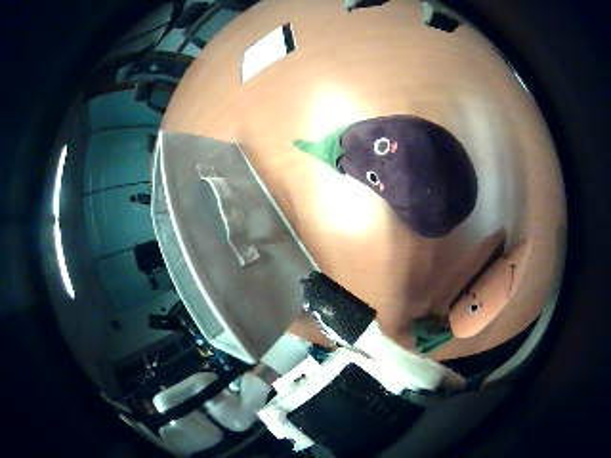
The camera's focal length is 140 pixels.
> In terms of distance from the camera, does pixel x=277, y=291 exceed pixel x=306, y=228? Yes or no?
No
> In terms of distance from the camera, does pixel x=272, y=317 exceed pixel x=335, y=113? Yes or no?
No
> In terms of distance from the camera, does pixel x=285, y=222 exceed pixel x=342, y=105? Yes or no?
Yes
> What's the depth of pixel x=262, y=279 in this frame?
~15.3 cm
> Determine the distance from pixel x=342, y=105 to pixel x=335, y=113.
~1.6 cm
